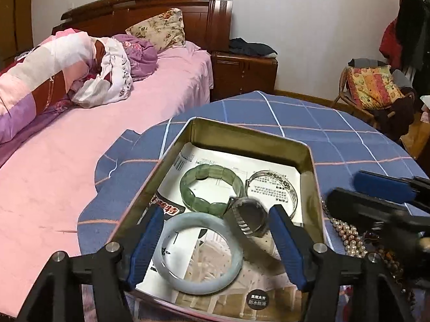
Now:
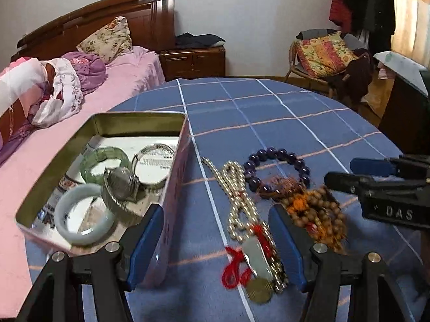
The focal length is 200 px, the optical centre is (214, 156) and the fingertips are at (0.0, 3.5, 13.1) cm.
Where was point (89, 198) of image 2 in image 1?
[196, 229]
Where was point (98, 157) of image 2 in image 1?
[199, 174]
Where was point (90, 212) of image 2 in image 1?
[200, 248]
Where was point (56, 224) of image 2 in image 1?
[159, 264]
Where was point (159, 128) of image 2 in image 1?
[269, 153]
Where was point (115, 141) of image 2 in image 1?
[212, 156]
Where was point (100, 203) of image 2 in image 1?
[213, 237]
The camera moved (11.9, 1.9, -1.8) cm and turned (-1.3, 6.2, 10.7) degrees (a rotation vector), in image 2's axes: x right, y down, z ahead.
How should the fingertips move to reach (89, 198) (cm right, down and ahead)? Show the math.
In image 1: (196, 229)
Lens distortion: too large to triangulate
Estimated depth ≈ 19.2 cm
Right of the camera ≈ -14.3 cm
Down from the camera ≈ 4.8 cm
Offset = (right, down, depth) - fingertips = (-14.3, 4.8, 19.2) - (0.0, 3.5, 13.1) = (-14.3, 1.3, 6.1) cm
Would closing now pinch that exact spot? no
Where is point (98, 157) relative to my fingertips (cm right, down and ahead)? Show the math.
In image 1: (199, 174)
Lens distortion: too large to triangulate
Estimated depth ≈ 23.5 cm
Right of the camera ≈ -15.5 cm
Down from the camera ≈ 0.2 cm
Offset = (right, down, depth) - fingertips = (-15.5, 0.2, 23.5) - (0.0, 3.5, 13.1) = (-15.5, -3.3, 10.4) cm
Would closing now pinch that exact spot? no
